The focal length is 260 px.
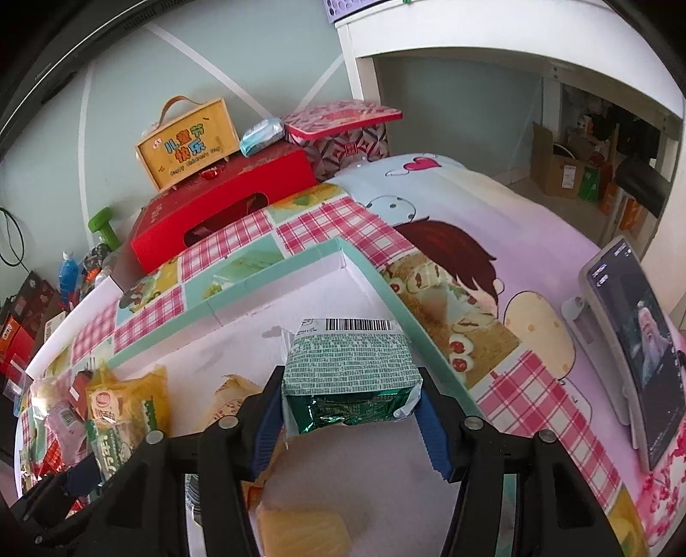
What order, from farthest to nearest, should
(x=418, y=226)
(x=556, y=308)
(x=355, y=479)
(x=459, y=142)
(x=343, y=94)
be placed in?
(x=459, y=142) → (x=343, y=94) → (x=418, y=226) → (x=556, y=308) → (x=355, y=479)

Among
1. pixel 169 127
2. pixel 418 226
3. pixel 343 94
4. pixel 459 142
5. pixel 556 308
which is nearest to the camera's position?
pixel 556 308

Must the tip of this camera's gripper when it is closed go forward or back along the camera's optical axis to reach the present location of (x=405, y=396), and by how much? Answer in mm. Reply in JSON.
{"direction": "back", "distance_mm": 28}

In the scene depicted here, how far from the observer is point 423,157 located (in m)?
0.335

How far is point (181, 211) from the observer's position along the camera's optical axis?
0.336 metres

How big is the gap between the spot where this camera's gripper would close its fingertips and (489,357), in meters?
0.085

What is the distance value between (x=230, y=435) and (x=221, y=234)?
286 mm

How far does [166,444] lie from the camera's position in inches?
2.37

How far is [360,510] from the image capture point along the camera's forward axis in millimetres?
104

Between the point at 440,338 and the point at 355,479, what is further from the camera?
the point at 440,338

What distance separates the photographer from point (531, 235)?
195 mm

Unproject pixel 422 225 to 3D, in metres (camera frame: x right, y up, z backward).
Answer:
(0.068, 0.070, -0.226)

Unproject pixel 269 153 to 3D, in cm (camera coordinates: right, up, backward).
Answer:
(-14.0, 26.6, -40.3)

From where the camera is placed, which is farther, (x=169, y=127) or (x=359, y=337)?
(x=169, y=127)

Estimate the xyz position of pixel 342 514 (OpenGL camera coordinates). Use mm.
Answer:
(-3, -109, -103)

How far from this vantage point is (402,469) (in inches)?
4.48

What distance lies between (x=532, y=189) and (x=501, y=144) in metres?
0.329

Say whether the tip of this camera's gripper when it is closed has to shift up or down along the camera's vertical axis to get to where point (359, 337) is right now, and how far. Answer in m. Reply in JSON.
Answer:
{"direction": "up", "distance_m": 0.021}

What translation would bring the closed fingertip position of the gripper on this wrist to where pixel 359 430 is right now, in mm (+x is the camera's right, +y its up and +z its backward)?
(5, -34, -3)

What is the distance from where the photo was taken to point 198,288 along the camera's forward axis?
0.800 ft

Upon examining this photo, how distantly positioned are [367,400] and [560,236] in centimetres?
23.9

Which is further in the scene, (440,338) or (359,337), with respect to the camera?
(440,338)

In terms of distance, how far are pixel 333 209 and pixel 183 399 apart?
0.776 feet

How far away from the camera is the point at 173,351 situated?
19.9 centimetres

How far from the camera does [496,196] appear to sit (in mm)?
241

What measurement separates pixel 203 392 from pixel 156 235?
12.13 inches

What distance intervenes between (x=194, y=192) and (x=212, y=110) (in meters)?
0.181
